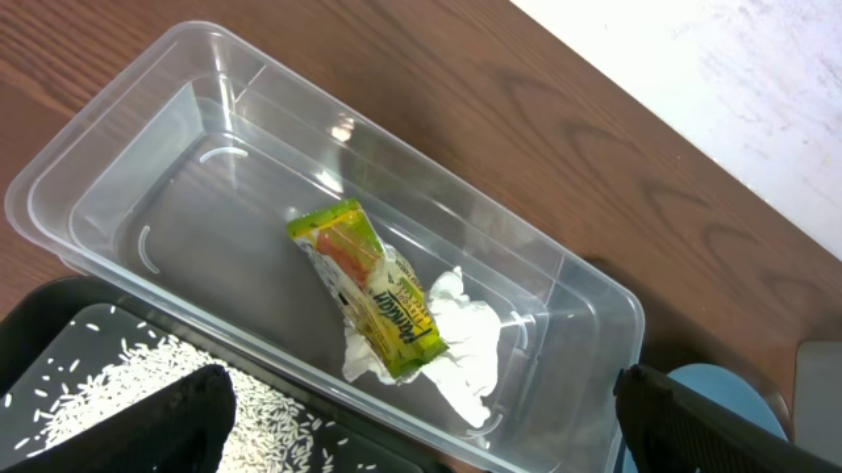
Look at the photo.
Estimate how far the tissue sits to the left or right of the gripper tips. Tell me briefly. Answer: From here, 2.1 cm to the right.
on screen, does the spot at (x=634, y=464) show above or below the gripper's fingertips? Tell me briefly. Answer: The spot at (x=634, y=464) appears below the gripper's fingertips in the photo.
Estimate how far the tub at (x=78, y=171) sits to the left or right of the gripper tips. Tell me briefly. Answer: From here, 15.9 cm to the left.
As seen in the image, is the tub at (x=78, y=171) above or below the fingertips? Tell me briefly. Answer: In the image, the tub at (x=78, y=171) is above the fingertips.
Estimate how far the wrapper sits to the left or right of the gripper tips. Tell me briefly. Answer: From here, 3.7 cm to the left.
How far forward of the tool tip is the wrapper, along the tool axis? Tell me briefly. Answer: The wrapper: 16.5 cm.
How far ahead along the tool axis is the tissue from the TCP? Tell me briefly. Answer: It's 16.5 cm.
